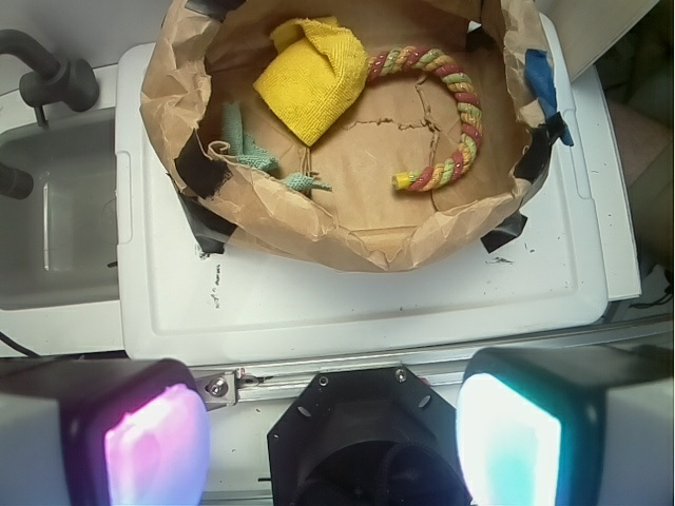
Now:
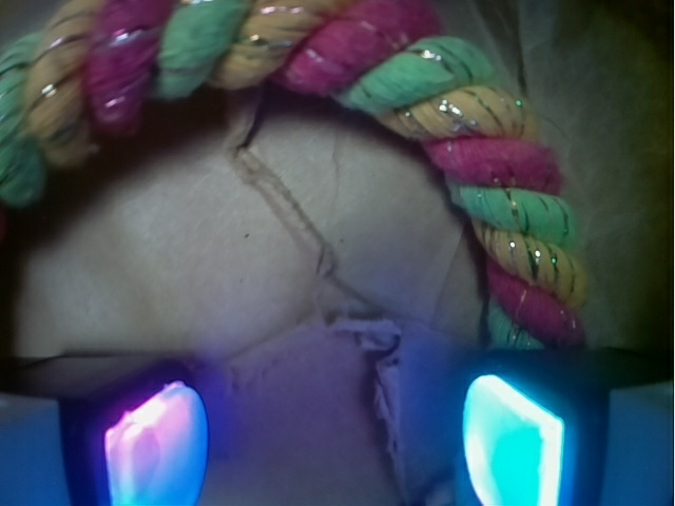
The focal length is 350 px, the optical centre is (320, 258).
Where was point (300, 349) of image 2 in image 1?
[416, 125]
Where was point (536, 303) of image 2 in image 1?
[470, 129]
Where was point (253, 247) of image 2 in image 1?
[414, 102]
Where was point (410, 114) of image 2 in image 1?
[455, 84]
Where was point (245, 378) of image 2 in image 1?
[403, 127]
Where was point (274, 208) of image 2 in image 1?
[421, 97]
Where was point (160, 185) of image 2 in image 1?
[400, 85]
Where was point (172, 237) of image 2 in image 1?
[399, 95]
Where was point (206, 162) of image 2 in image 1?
[411, 84]
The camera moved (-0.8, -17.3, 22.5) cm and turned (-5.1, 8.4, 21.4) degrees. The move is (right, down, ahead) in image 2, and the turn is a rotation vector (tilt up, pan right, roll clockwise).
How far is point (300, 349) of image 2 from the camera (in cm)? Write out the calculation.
In image 1: (416, 125)
Lens distortion: small
With the camera's turn undone = (416, 125) rotated by (5.1, -8.4, -21.4) degrees = (305, 74)
Shift in y = 74 - 349 = -275 px
Pixels from centre = 74 - 258 = -184 px
Depth = (focal length · move down - pixels from centre · move ahead) / shift = (350 · (-17.3) - (-184) · 22.5) / (-275) = (-6055 - (-4140)) / (-275) = -1915 / (-275) = 7.0 cm
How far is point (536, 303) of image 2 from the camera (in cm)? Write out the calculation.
In image 1: (470, 129)
Lens distortion: small
With the camera's turn undone = (470, 129) rotated by (5.1, -8.4, -21.4) degrees = (357, 62)
Shift in y = 62 - 303 = -241 px
Pixels from centre = 62 - 258 = -196 px
Depth = (focal length · move down - pixels from centre · move ahead) / shift = (350 · (-17.3) - (-196) · 22.5) / (-241) = (-6055 - (-4410)) / (-241) = -1645 / (-241) = 6.8 cm
